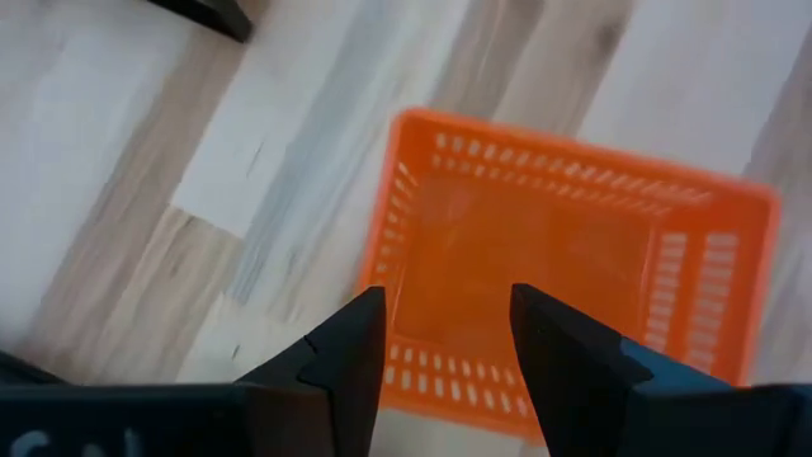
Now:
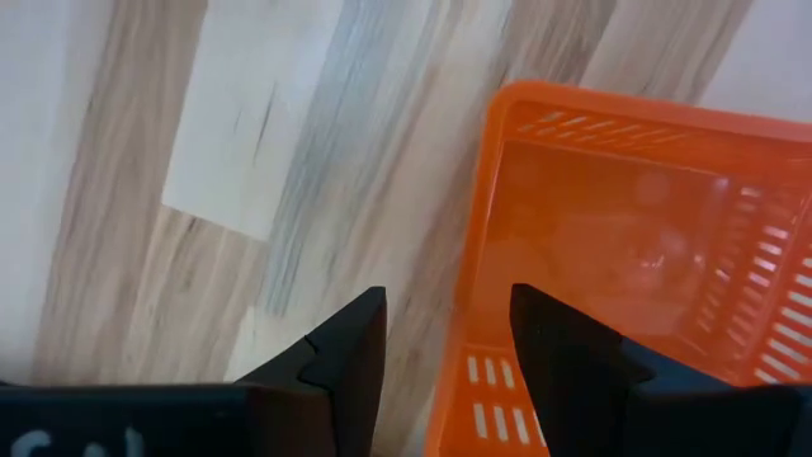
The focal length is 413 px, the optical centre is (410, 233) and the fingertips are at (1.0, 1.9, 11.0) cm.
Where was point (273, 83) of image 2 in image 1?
[266, 132]
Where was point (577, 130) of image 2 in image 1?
[472, 158]
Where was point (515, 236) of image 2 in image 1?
[432, 247]
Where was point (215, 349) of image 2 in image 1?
[184, 328]
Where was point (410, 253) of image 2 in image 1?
[351, 258]
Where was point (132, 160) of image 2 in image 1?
[157, 169]
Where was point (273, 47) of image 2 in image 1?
[272, 106]
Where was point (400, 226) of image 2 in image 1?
[346, 236]
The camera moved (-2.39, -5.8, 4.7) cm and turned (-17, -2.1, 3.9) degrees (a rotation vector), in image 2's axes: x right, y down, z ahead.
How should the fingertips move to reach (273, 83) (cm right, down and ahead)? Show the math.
In image 1: (266, 132)
Lens distortion: small
With the camera's turn undone = (266, 132) rotated by (17, 2.1, -3.9) degrees = (254, 1)
Shift in y = 1 − 83 = -82 px
Pixels from centre = 1 − 233 = -232 px
Depth = (focal length × move down − pixels from centre × move ahead) ÷ shift = (413 × (-5.8) − (-232) × 4.7) ÷ (-82) = (-2395.4 − (-1090.4)) ÷ (-82) = -1305 ÷ (-82) = 15.9 cm
Right of the camera = (x − centre x) × depth ÷ focal length = (273 − 410) × 15.9 ÷ 413 = -5.3 cm
Down from the camera = (y − centre y) × depth ÷ focal length = (83 − 233) × 15.9 ÷ 413 = -5.8 cm
From the fingertips = (right, down, depth) − fingertips = (-5.3, -5.8, 15.9) − (1.0, 1.9, 11.0) = (-6.3, -7.7, 4.9) cm
Between the fingers? no
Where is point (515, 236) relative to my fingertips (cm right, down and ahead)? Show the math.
In image 1: (432, 247)
Lens distortion: small
With the camera's turn undone = (432, 247) rotated by (17, 2.1, -3.9) degrees = (445, 120)
Shift in y = 120 − 236 = -116 px
Pixels from centre = 120 − 233 = -113 px
Depth = (focal length × move down − pixels from centre × move ahead) ÷ shift = (413 × (-5.8) − (-113) × 4.7) ÷ (-116) = (-2395.4 − (-531.1)) ÷ (-116) = -1864.3 ÷ (-116) = 16.1 cm
Right of the camera = (x − centre x) × depth ÷ focal length = (515 − 410) × 16.1 ÷ 413 = 4.1 cm
Down from the camera = (y − centre y) × depth ÷ focal length = (236 − 233) × 16.1 ÷ 413 = 0.1 cm
From the fingertips = (right, down, depth) − fingertips = (4.1, 0.1, 16.1) − (1.0, 1.9, 11.0) = (3.1, -1.8, 5.1) cm
Between the fingers? no
